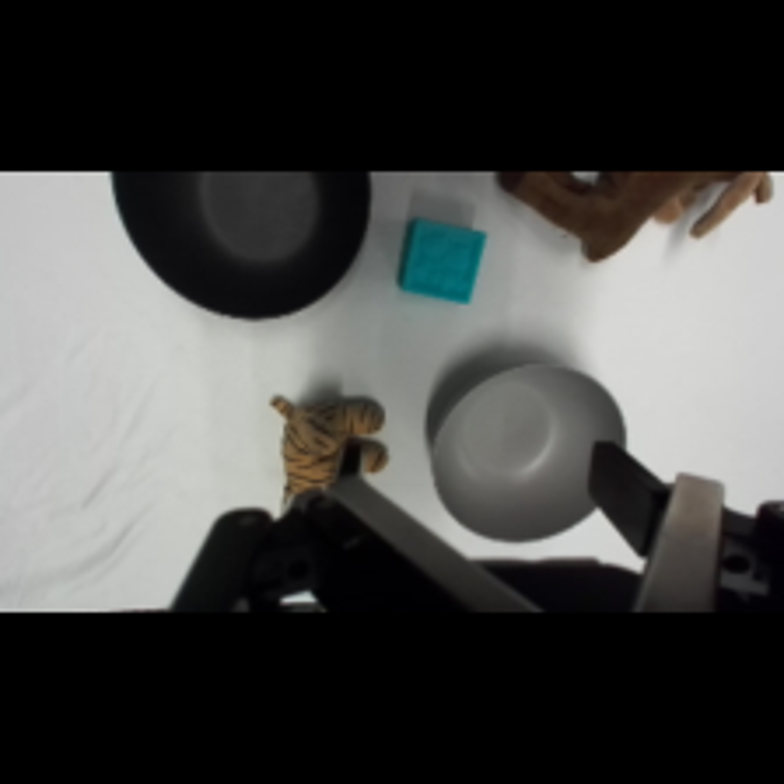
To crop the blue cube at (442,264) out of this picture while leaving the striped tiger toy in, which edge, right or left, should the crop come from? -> right
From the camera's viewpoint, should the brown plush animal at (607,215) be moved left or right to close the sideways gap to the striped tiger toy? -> left
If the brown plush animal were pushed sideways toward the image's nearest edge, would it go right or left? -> right
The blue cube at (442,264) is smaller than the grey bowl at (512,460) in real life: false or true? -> true
